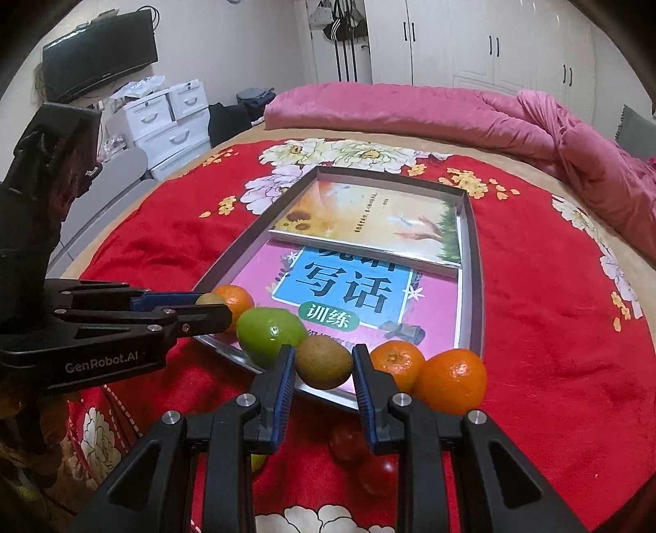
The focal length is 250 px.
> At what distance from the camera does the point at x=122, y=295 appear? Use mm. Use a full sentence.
Looking through the camera, the point at x=122, y=295 is about 130mm away.
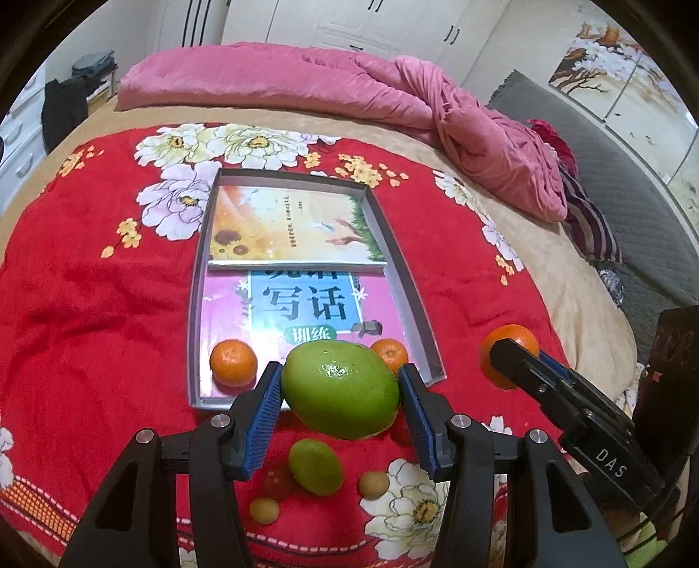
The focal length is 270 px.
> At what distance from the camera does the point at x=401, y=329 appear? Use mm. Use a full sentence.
Looking through the camera, the point at x=401, y=329 is about 294mm away.
